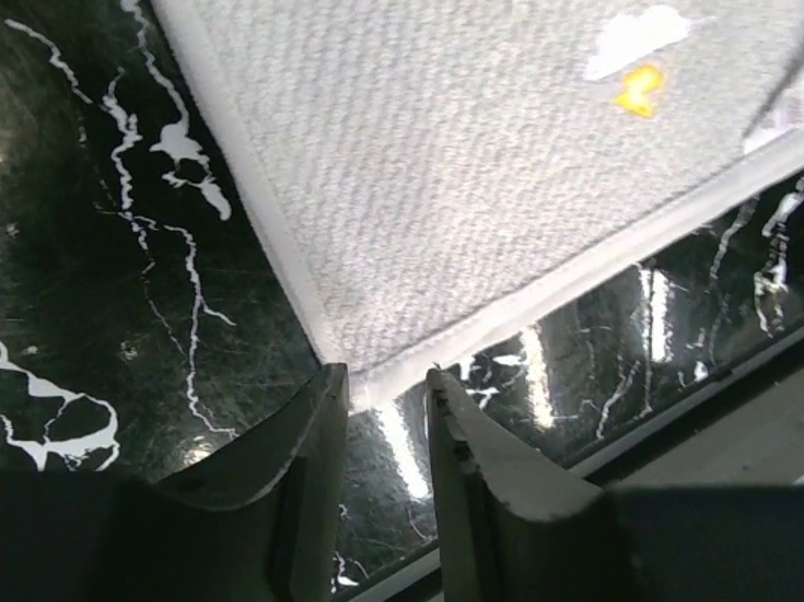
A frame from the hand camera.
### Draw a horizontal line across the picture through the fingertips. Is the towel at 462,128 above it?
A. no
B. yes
B

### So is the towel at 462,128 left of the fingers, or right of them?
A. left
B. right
B

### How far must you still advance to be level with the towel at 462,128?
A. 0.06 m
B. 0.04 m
A

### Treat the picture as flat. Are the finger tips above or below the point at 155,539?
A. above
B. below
A

